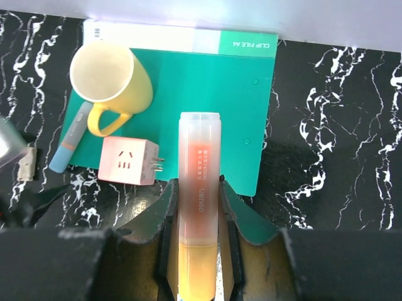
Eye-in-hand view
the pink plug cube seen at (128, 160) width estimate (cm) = 7.7
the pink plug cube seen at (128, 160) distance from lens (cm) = 31.7
